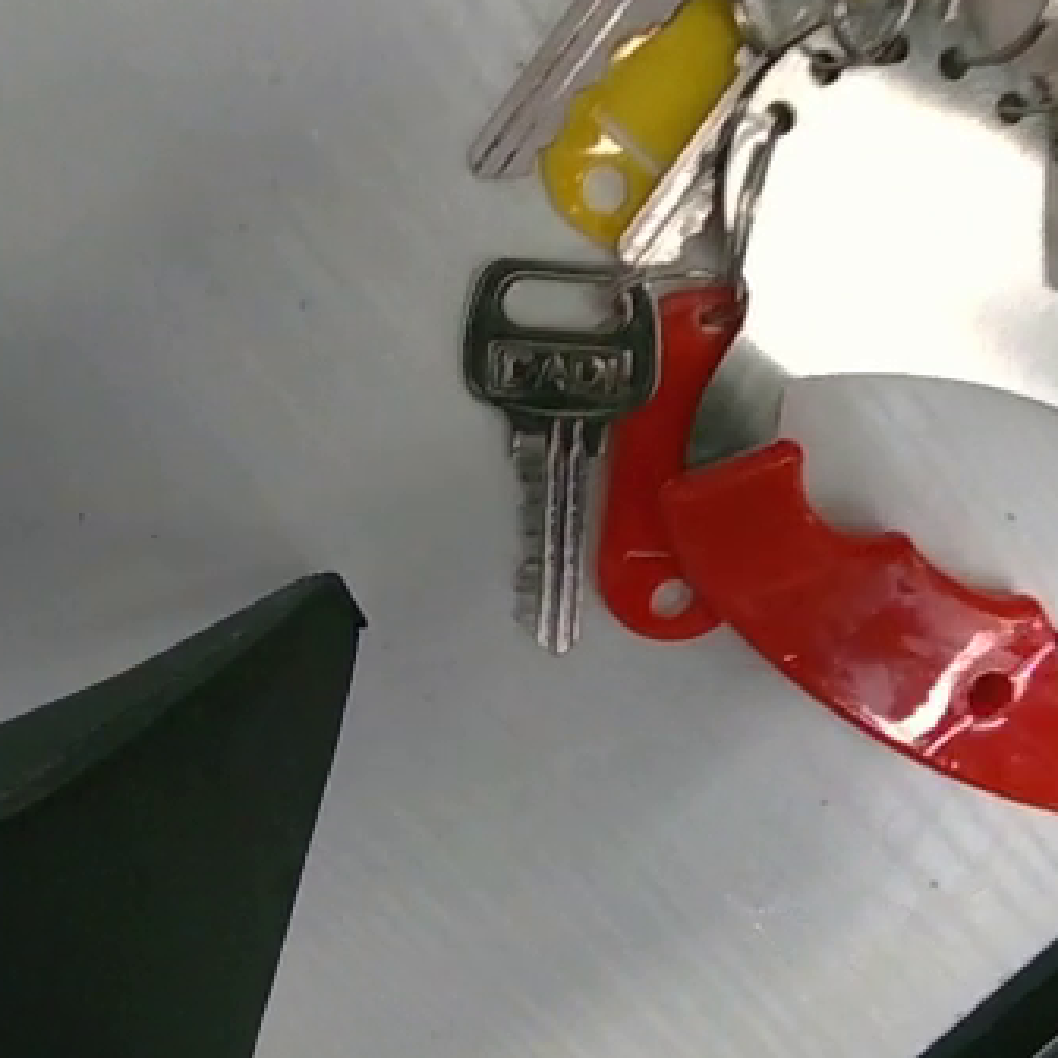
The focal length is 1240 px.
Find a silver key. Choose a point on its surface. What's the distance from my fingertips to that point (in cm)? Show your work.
Where the fingertips would meet: at (701, 600), depth ≈ 14.9 cm
Silver key: at (565, 382), depth ≈ 15.4 cm
Ahead = object depth − fingertip depth = 15.4 − 14.9 = 0.5 cm
Right of the fingertips ≈ -1.7 cm
Down from the fingertips ≈ -2.6 cm
Total distance = √(ahead² + right² + down²) = √(0.5² + (-1.7)² + (-2.6)²) = 3.1 cm
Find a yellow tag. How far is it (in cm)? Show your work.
Position in the image: (634, 121)
Edges: (602, 80), (687, 140)
Apparent span = √((687 − 602)² + (140 − 80)²) = 104 px
Actual span ≈ 1.2 cm
Distance = focal length × actual span ÷ apparent span = 1240 × 1.2 ÷ 104 = 14.3 cm
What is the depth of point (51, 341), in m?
0.139
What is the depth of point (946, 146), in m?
0.162
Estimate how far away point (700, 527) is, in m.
0.161
